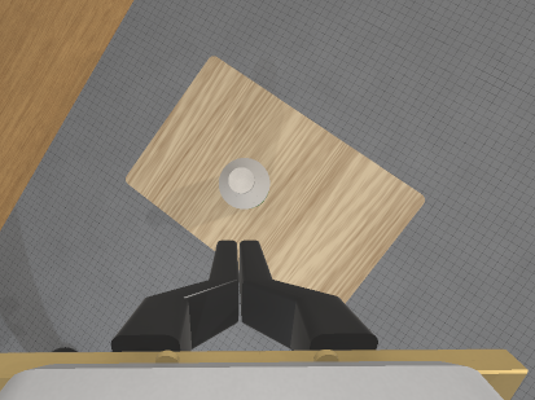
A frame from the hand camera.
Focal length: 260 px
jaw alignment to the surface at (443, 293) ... right 32 cm, down 22 cm
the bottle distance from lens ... 30 cm
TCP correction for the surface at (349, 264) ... right 19 cm, down 19 cm
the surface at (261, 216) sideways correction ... right 5 cm
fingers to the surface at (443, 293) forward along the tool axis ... 22 cm
